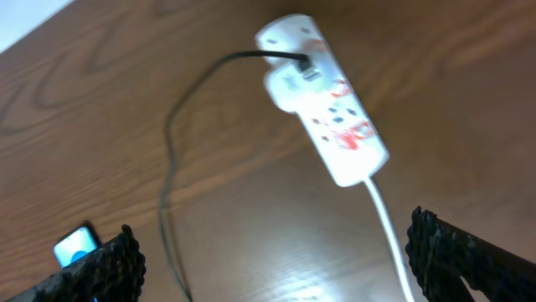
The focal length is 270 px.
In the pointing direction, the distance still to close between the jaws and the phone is 23.0 centimeters.
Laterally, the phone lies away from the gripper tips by 27.6 centimeters left.
